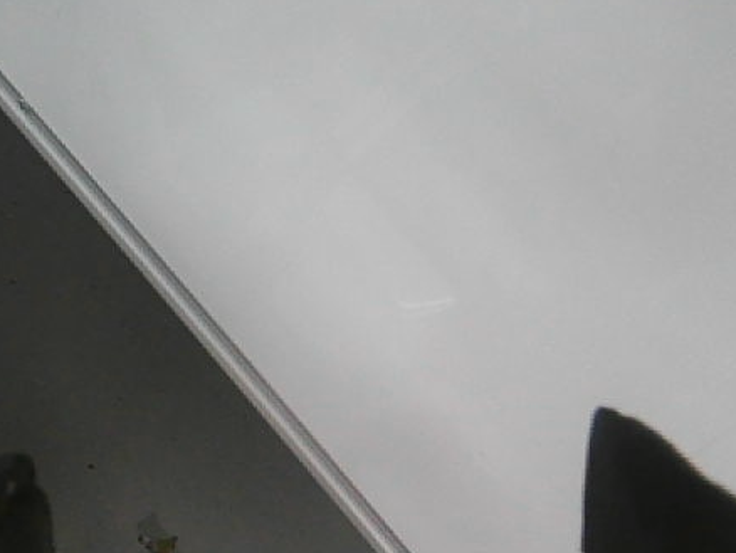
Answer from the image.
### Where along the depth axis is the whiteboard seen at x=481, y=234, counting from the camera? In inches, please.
~14 in

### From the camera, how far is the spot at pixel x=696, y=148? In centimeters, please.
~30 cm

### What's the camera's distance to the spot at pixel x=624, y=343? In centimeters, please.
~34 cm

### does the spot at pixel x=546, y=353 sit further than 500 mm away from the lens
no

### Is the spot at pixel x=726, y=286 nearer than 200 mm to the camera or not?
no

